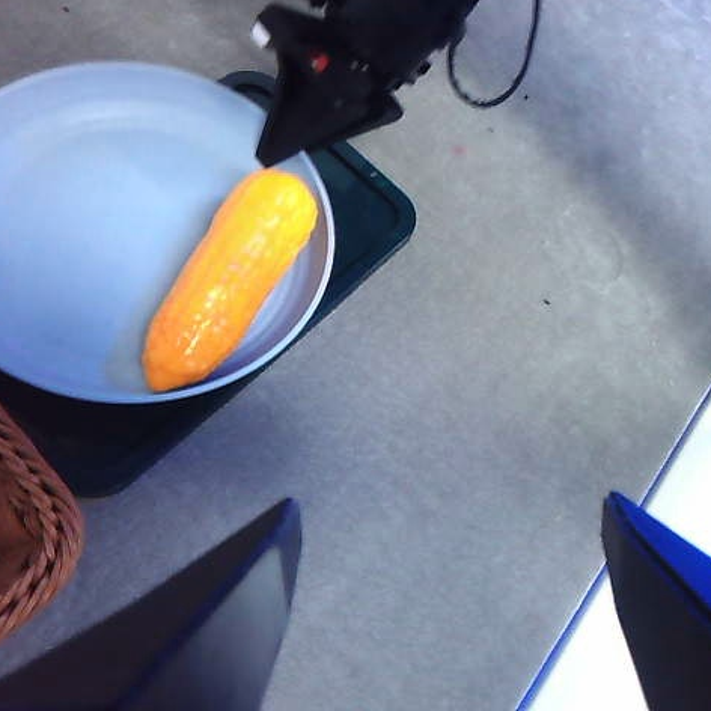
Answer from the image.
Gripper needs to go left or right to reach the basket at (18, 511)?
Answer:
left
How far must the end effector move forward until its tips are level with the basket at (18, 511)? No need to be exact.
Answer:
0.14 m
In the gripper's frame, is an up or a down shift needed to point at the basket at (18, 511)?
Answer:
down
